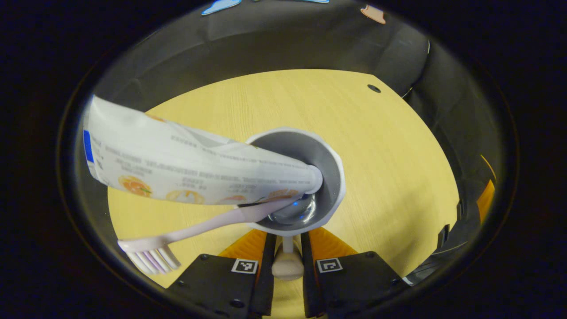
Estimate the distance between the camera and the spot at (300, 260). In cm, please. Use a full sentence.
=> The distance between the lens and the spot at (300, 260) is 7.2cm.
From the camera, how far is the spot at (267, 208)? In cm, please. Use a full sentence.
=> Relative to the camera, the spot at (267, 208) sits at a depth of 8.2cm.
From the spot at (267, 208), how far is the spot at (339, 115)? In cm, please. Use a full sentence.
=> The 3D distance between the spot at (267, 208) and the spot at (339, 115) comes to 28.0cm.
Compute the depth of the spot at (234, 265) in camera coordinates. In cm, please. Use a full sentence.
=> In this image, the depth of the spot at (234, 265) is roughly 5.5cm.
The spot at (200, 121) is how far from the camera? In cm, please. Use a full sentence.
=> From the lens, the spot at (200, 121) is about 27.3cm away.
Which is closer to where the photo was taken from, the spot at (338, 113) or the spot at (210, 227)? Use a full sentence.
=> Of the spot at (338, 113) and the spot at (210, 227), the one in front from the camera's view is the spot at (210, 227).
